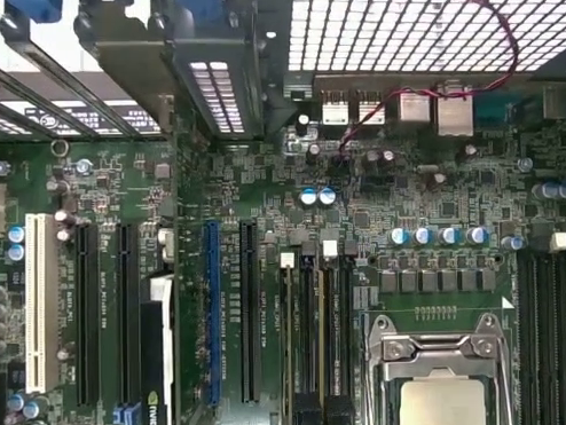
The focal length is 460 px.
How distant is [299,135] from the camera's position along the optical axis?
23.7 cm

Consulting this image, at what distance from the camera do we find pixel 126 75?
14.8 centimetres

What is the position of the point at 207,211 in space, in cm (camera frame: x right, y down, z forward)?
(-3.5, 0.0, 21.6)

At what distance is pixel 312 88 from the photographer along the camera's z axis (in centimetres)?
21.4

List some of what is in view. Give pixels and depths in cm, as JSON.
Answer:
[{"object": "expansion card", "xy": [158, 360], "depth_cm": 16.0}, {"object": "CPU socket", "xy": [442, 399], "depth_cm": 21.9}]

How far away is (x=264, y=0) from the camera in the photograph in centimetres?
14.3

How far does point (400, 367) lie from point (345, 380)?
0.029 m

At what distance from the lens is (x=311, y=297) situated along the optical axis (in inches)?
8.99

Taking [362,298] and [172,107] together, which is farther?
[362,298]

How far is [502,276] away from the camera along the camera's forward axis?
0.232 meters

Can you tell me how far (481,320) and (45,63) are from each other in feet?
0.725

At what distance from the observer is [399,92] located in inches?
8.35

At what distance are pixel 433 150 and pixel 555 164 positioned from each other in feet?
0.218

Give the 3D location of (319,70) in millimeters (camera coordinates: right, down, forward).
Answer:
(16, -62, 201)

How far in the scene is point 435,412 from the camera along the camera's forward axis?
219 mm

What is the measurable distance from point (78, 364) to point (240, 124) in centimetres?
14.1

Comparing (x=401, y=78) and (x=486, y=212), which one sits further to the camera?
(x=486, y=212)
